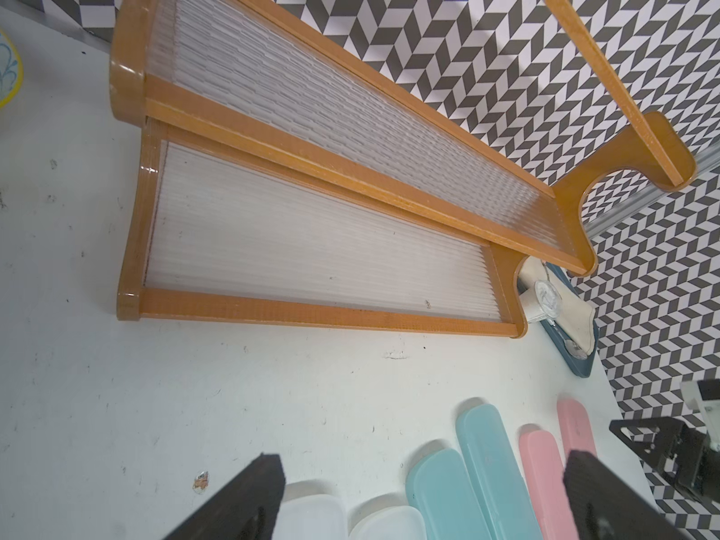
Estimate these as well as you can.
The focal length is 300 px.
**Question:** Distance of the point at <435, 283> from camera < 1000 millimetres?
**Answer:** Yes

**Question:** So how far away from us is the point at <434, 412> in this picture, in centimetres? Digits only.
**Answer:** 35.2

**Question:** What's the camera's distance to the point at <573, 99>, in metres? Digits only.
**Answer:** 0.452

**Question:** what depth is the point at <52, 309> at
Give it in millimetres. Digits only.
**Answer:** 245

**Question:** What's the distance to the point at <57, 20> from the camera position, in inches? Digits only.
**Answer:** 14.2

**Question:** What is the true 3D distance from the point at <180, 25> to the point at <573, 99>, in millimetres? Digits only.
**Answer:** 527

